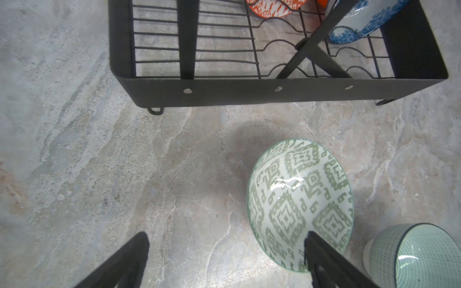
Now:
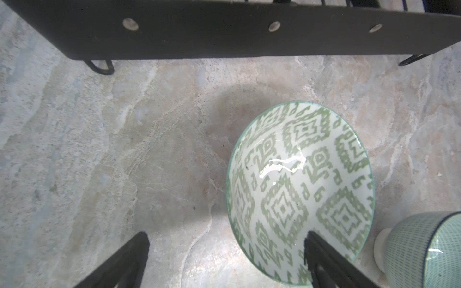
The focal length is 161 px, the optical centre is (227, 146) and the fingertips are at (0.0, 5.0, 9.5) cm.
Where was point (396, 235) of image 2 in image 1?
[376, 242]
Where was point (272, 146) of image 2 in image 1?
[277, 168]
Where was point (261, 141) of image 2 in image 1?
[268, 165]
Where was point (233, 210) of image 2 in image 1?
[251, 216]
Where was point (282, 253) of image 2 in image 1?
[286, 250]
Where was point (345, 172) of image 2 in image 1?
[332, 190]
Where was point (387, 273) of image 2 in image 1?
[372, 275]
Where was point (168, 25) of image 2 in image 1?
[210, 90]
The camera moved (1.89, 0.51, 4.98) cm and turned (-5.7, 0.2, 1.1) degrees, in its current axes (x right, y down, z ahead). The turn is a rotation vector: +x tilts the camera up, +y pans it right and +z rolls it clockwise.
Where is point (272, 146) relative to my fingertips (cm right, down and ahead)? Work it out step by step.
In image 1: (277, 168)
Lens distortion: small
Without the rotation = (277, 168) rotated by (5.7, -0.2, -1.1) degrees = (276, 151)
Disparity in y = 151 - 146 = 5 px, too small to triangulate
Depth by eye ≈ 15.3 cm
Right of the camera = (x - centre x) · depth / focal length = (272 - 227) · 15.3 / 161 = 4.3 cm
Down from the camera = (y - centre y) · depth / focal length = (146 - 146) · 15.3 / 161 = 0.0 cm
From the fingertips = (right, down, depth) - fingertips = (4.3, 0.0, 15.3) - (0.0, 5.0, 9.5) = (4.3, -5.0, 5.8) cm
If I closed now, would that point be between the fingertips? no
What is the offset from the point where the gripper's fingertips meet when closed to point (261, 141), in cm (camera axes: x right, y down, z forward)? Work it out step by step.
In image 1: (268, 165)
Lens distortion: small
Without the rotation = (268, 165) rotated by (5.7, -0.2, -1.1) degrees = (267, 148)
Disparity in y = 148 - 141 = 7 px, too small to triangulate
Depth by eye ≈ 14.7 cm
Right of the camera = (x - centre x) · depth / focal length = (261 - 227) · 14.7 / 161 = 3.1 cm
Down from the camera = (y - centre y) · depth / focal length = (141 - 146) · 14.7 / 161 = -0.5 cm
From the fingertips = (right, down, depth) - fingertips = (3.1, -0.5, 14.7) - (0.0, 5.0, 9.5) = (3.1, -5.5, 5.2) cm
If I closed now, would that point be between the fingertips? no
